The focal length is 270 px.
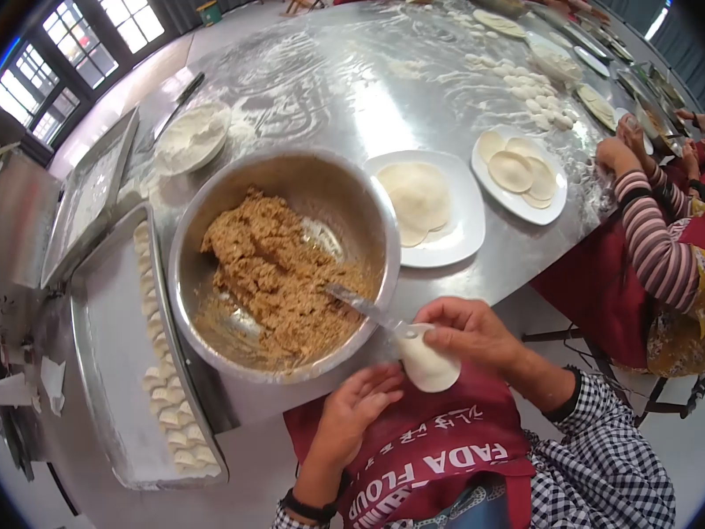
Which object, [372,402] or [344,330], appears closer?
[372,402]

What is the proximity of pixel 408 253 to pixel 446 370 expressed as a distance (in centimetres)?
15.7

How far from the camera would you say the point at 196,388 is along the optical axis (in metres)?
0.328

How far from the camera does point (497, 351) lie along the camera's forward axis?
0.716ft

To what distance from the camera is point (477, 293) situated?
34.3cm

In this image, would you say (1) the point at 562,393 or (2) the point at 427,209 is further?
(2) the point at 427,209

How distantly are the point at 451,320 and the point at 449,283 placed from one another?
92mm

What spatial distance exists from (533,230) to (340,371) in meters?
0.353

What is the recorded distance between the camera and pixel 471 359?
0.227 metres

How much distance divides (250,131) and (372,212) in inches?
12.08

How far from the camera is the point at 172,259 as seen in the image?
292 mm

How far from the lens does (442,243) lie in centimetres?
34.7

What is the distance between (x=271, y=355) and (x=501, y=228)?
35.6cm

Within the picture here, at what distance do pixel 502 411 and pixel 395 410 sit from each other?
6.70 inches

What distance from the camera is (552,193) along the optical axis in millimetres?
344

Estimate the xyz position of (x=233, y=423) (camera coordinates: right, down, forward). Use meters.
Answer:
(-0.183, 0.237, 0.328)

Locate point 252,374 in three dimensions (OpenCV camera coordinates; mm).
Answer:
(-105, 113, 252)

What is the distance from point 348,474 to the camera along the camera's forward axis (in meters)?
0.304

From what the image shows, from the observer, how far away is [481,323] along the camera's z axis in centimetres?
23.3

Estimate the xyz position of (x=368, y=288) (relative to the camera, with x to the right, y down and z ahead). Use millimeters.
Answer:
(18, 28, 311)
